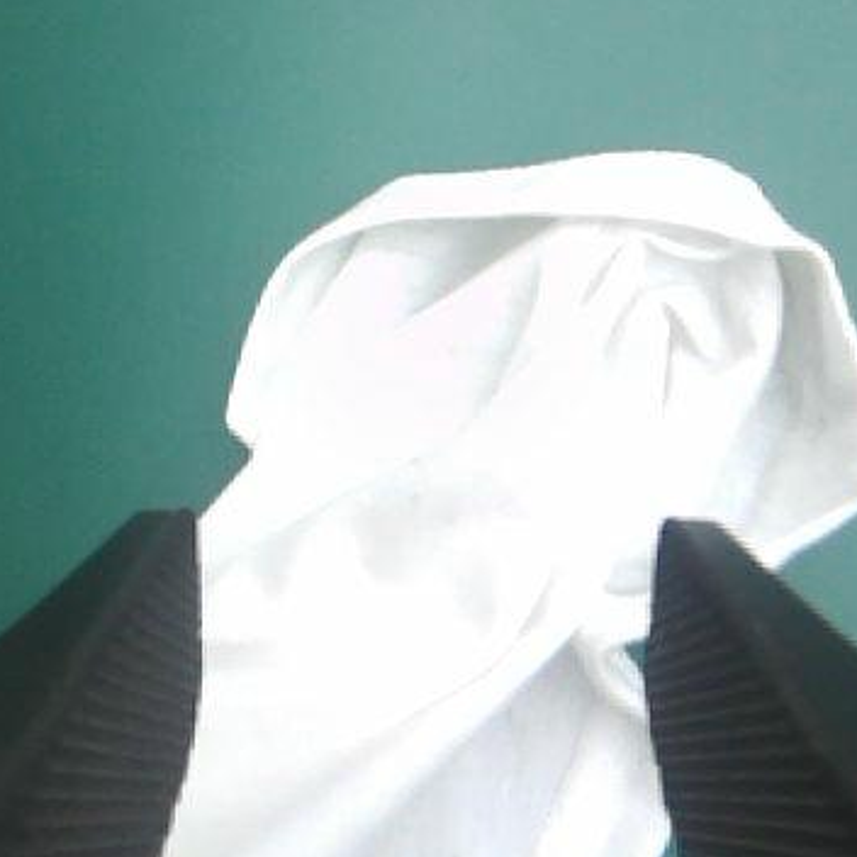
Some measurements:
Measure the gap from the fingertips to the T-shirt at pixel <536, 368>.
1: 10 centimeters 2: 2 centimeters 3: 5 centimeters 4: 20 centimeters
1: 10 centimeters
